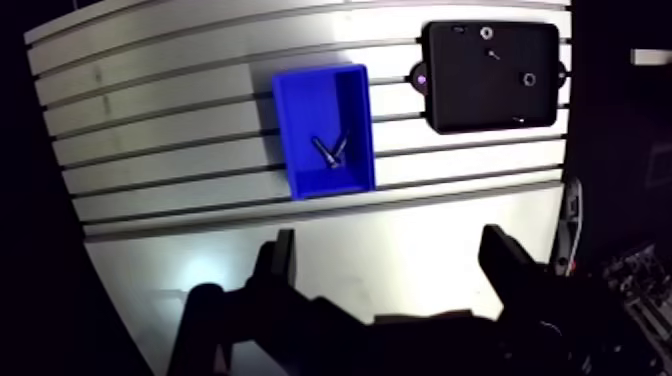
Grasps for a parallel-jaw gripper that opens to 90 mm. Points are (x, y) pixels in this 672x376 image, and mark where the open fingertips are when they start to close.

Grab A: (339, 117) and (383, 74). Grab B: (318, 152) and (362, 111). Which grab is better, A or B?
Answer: A

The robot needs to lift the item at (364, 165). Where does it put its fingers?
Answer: [[338, 136], [386, 135]]

